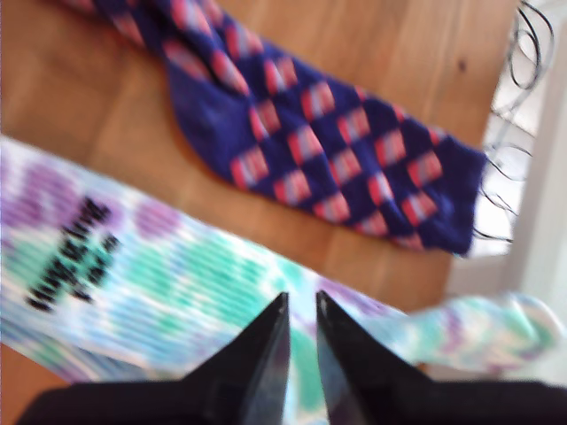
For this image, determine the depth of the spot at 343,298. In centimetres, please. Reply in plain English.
From where the picture was taken, the spot at 343,298 is about 23.3 centimetres away.
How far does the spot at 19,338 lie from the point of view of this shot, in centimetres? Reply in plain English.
The depth of the spot at 19,338 is 18.4 centimetres.
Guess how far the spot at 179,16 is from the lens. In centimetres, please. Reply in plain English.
The depth of the spot at 179,16 is 19.1 centimetres.
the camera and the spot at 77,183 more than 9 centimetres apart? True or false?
True
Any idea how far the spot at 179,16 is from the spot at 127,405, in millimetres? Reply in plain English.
The distance of the spot at 179,16 from the spot at 127,405 is about 185 millimetres.
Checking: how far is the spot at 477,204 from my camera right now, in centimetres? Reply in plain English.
The distance between the lens and the spot at 477,204 is 24.7 centimetres.
